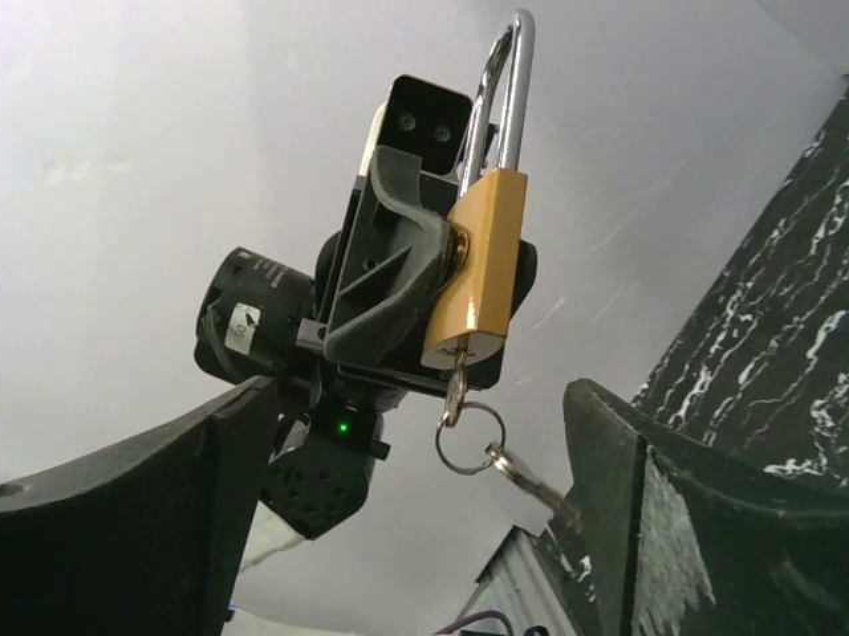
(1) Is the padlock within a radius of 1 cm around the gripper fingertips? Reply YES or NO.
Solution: NO
